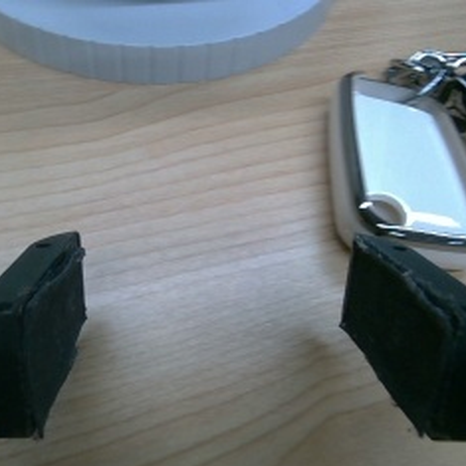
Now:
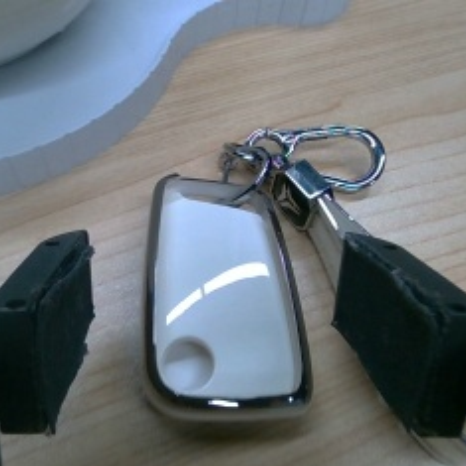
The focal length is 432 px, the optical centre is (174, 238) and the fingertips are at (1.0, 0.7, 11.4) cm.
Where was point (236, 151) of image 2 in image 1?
[406, 63]
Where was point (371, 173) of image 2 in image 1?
out of view
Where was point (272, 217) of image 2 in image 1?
[443, 117]
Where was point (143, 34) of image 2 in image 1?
out of view
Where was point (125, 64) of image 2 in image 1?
out of view
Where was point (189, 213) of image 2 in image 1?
[369, 105]
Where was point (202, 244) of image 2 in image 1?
[384, 131]
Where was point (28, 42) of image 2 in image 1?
out of view
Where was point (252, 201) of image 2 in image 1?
[424, 103]
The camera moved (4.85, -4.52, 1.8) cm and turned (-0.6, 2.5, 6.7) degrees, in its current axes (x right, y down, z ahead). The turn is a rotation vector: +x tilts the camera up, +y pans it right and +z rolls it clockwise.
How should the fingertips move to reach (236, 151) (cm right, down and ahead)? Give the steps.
Same point in image 1: (406, 63)
Lens distortion: small
Corrected for the turn = (406, 63) rotated by (0.6, -2.5, -6.7) degrees = (362, 37)
Disparity in x = 362 - 236 = 126 px
Pixels from centre = 362 - 174 = 188 px
Depth = (focal length * move right - pixels from centre * move ahead) / disparity = (432 * 4.85 - 188 * 1.8) / 126 = (2095.2 - 338.4) / 126 = 1756.8 / 126 = 13.9 cm
Right of the camera = (x - centre x) * depth / focal length = (236 - 174) * 13.9 / 432 = 2.0 cm
Down from the camera = (y - centre y) * depth / focal length = (151 - 238) * 13.9 / 432 = -2.8 cm
From the fingertips = (right, down, depth) - fingertips = (2.0, -2.8, 13.9) - (1.0, 0.7, 11.4) = (1.0, -3.5, 2.5) cm
Between the fingers? no
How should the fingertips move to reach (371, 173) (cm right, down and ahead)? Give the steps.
Same point in image 1: out of view, so can't triangulate
Estimated depth ≈ 14.1 cm
Right of the camera = (x - centre x) * depth / focal length = (371 - 174) * 14.1 / 432 = 6.4 cm
Down from the camera = (y - centre y) * depth / focal length = (173 - 238) * 14.1 / 432 = -2.1 cm
From the fingertips = (right, down, depth) - fingertips = (6.4, -2.1, 14.1) - (1.0, 0.7, 11.4) = (5.4, -2.8, 2.7) cm
Between the fingers? no
